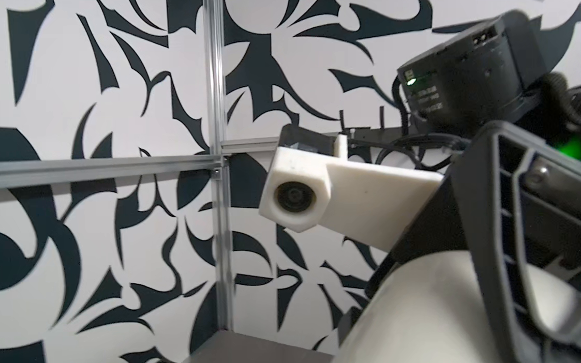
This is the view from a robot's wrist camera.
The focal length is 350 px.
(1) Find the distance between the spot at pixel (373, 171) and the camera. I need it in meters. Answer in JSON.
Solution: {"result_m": 0.181}
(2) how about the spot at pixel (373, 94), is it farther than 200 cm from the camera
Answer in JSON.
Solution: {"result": false}
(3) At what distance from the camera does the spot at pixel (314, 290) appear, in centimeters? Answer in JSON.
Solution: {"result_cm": 83.5}
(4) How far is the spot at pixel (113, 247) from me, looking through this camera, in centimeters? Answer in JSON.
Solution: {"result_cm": 58.4}
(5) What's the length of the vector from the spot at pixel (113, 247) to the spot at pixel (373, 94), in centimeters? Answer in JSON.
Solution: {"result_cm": 58.1}
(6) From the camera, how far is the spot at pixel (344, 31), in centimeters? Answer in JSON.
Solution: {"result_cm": 76.5}
